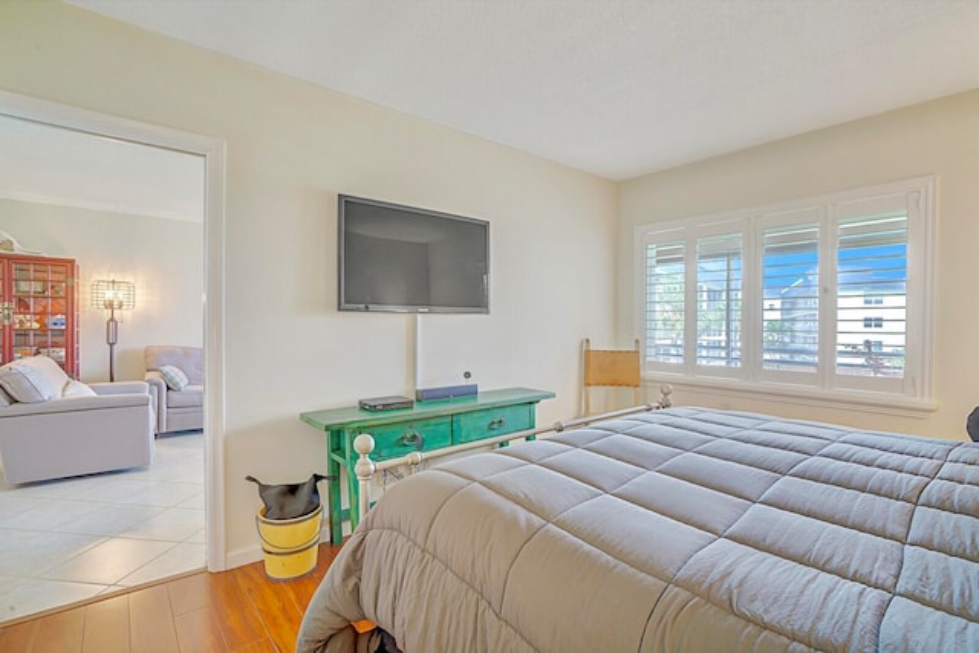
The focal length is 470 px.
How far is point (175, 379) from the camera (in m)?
4.96
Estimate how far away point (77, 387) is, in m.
4.07
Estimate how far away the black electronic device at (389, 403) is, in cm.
255.1
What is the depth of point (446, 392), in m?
2.90
